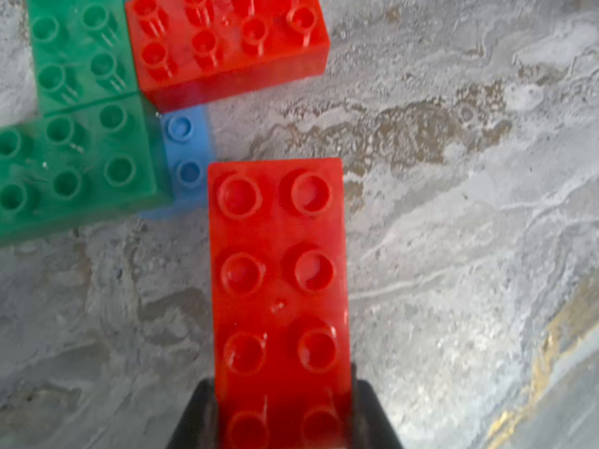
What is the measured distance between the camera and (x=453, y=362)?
144mm

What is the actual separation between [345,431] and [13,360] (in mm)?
131

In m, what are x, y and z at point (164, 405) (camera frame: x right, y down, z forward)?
(-0.051, 0.062, 0.140)

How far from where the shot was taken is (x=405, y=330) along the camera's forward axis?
0.145 metres

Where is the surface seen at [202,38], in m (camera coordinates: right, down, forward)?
(-0.031, -0.056, 0.112)

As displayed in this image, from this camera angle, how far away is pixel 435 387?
0.470 feet

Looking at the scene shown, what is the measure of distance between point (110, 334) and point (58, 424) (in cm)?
3.4

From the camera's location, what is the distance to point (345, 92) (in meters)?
0.153

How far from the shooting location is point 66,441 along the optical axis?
0.137m

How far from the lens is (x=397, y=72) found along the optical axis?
15.5 centimetres

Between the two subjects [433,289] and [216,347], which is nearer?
[216,347]

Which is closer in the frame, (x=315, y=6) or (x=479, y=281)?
(x=315, y=6)

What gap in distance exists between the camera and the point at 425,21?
6.21 inches

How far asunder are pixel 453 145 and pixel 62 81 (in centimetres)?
14.4

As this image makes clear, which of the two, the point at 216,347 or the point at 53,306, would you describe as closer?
the point at 216,347

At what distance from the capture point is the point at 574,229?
15.1cm

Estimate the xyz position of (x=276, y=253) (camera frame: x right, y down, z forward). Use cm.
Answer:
(-0.5, 0.6, 8.4)

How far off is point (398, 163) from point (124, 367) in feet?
0.427

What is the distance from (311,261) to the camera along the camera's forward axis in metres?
0.085

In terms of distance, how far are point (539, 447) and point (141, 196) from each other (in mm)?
162

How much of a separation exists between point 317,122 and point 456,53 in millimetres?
67

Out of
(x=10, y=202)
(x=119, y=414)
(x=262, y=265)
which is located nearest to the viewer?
(x=262, y=265)

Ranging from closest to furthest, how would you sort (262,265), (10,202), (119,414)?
1. (262,265)
2. (10,202)
3. (119,414)
